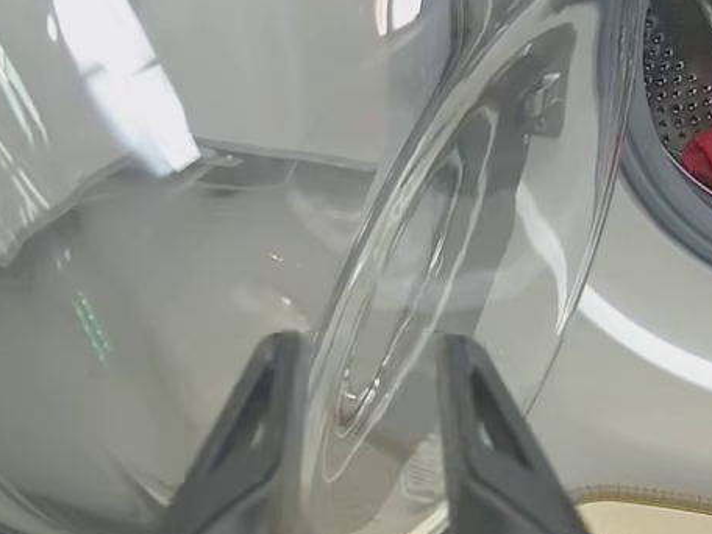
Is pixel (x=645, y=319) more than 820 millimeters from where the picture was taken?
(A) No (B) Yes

A

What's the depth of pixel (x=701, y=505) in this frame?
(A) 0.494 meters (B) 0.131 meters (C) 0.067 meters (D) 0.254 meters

A

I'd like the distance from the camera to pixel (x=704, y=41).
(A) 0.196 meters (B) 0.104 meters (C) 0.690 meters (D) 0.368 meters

C

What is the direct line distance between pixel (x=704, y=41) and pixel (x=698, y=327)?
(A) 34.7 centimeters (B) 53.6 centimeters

A

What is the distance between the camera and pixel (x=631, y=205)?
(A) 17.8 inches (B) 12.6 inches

A

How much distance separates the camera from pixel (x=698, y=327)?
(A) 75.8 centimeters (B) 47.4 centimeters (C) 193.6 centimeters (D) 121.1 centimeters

B

